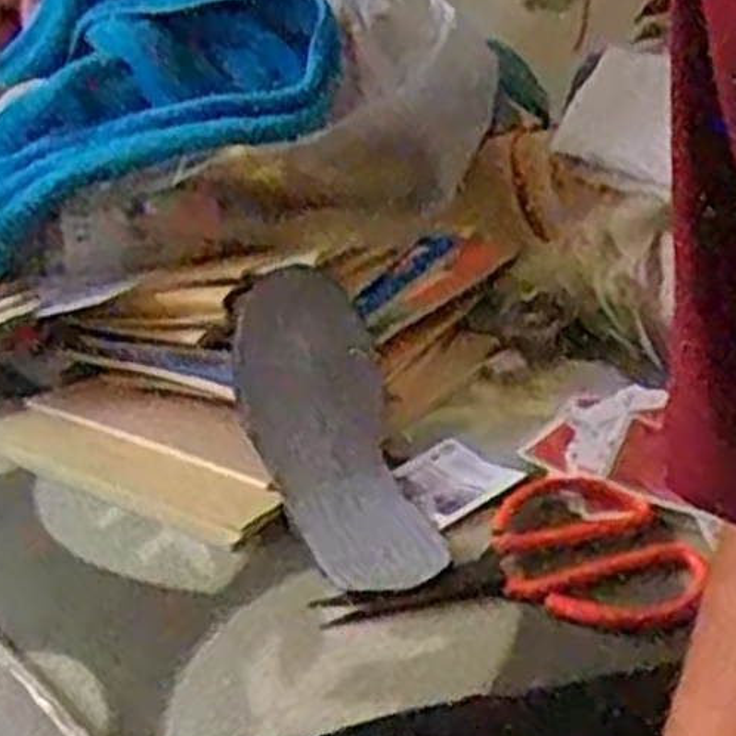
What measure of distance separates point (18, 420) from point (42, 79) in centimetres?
25.9

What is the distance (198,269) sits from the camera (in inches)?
27.47

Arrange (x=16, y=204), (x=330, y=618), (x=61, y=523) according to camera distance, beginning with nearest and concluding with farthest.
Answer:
1. (x=330, y=618)
2. (x=61, y=523)
3. (x=16, y=204)

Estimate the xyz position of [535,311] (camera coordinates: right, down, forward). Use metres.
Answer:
(0.107, -0.036, 0.756)

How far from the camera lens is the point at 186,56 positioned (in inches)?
31.20

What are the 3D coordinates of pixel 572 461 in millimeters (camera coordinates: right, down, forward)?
(108, 49, 621)

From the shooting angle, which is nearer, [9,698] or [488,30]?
[9,698]

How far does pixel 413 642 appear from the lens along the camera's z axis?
492 millimetres

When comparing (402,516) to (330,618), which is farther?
(402,516)

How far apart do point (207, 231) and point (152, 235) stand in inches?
1.28

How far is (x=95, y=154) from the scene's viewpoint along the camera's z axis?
72.2 cm

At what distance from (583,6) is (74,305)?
433 mm

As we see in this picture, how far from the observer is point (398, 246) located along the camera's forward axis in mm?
775

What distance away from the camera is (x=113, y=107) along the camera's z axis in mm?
778

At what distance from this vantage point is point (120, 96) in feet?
2.57

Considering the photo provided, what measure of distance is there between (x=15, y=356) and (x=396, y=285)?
24.4cm

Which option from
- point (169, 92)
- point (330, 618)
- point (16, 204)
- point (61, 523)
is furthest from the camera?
point (169, 92)

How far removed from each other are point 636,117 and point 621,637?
1.328 feet

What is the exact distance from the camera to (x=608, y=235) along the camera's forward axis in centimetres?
75.1

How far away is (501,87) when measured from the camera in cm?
82.4

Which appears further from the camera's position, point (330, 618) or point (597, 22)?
point (597, 22)

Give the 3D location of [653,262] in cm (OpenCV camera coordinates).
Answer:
(17.4, -6.4, 72.3)

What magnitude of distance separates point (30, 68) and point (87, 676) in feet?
1.58
